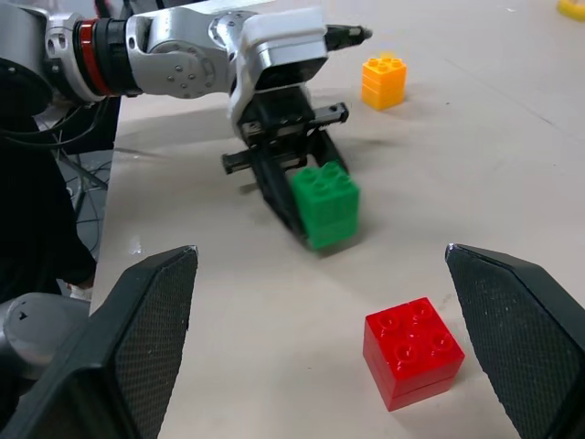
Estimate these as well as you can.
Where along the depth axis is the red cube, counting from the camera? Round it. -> 16 cm
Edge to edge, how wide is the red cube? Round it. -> 4 cm
